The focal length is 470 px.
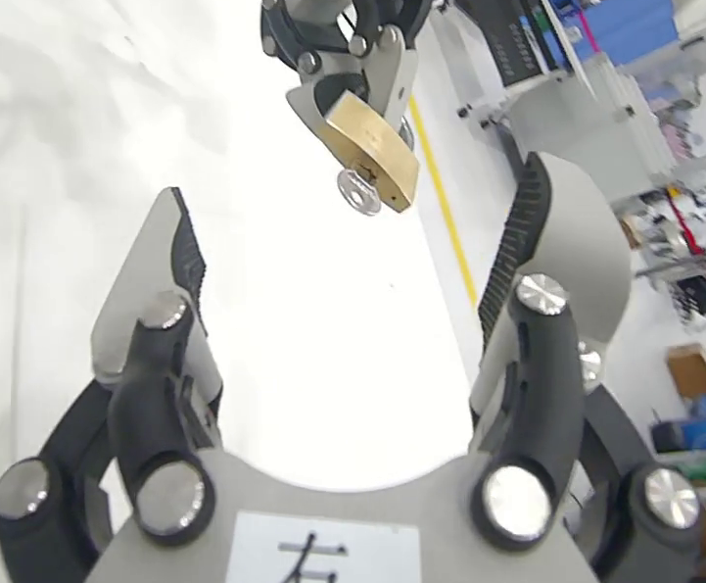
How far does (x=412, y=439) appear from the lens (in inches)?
17.63

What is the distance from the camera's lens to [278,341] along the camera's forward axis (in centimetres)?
35.8

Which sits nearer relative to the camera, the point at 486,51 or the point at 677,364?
the point at 486,51

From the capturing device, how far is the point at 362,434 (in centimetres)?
40.3

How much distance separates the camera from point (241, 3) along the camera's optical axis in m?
0.412

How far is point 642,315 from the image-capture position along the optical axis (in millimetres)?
5208

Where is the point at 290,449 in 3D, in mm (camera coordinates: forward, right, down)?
(345, -41, 106)

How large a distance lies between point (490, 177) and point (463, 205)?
556 millimetres

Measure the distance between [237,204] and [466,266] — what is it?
6.722 ft

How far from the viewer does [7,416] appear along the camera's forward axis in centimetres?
22.6

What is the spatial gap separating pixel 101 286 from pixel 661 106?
3.500 m

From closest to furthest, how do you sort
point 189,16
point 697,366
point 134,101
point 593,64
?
point 134,101
point 189,16
point 593,64
point 697,366

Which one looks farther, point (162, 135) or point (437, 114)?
point (437, 114)

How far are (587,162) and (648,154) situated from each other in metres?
0.348

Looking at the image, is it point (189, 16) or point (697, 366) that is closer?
point (189, 16)

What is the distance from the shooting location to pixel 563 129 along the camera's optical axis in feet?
9.812

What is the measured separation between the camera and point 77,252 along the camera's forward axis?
26.2 cm

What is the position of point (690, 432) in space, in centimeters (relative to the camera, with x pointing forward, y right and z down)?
(397.3, 269.8, 111.3)

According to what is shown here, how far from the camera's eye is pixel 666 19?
19.306ft

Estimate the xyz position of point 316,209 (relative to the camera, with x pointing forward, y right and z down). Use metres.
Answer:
(0.426, -0.029, -0.076)

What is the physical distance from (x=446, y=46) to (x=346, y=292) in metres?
3.216

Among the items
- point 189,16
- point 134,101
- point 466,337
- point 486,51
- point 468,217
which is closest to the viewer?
point 134,101

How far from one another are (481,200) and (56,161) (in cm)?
264.4
